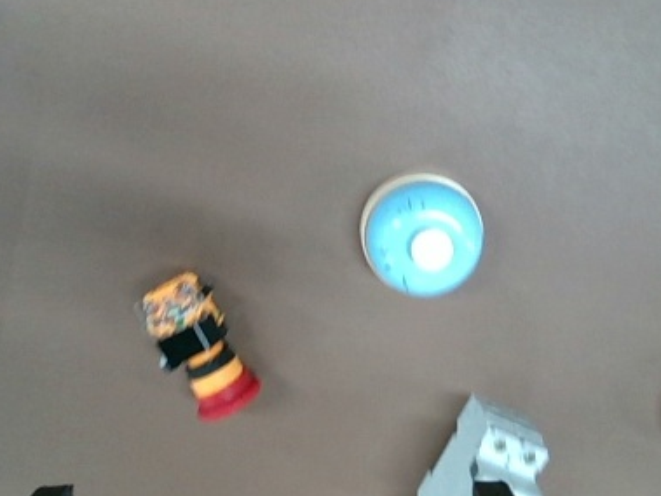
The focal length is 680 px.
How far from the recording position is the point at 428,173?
35.9cm

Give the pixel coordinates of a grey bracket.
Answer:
(485,472)

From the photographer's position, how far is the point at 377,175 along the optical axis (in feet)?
1.18

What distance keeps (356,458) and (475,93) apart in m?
0.22

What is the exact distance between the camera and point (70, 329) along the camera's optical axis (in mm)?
383

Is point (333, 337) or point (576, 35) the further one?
point (333, 337)

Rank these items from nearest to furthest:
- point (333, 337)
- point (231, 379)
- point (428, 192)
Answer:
point (428, 192)
point (231, 379)
point (333, 337)

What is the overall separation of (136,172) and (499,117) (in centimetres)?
19.3

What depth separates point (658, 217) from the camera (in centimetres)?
36.4

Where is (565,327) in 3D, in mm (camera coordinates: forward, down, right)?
(381, 45, 132)

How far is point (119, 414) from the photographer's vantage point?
1.303 ft

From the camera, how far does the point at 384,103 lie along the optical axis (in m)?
0.35

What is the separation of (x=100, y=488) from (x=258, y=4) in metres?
0.30

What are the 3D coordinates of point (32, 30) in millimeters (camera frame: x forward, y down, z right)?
(341, -111, -153)

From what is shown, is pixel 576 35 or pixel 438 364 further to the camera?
pixel 438 364

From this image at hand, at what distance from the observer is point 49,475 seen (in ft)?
1.34

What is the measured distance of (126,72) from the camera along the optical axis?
1.136 feet

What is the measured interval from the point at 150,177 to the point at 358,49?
0.13 m
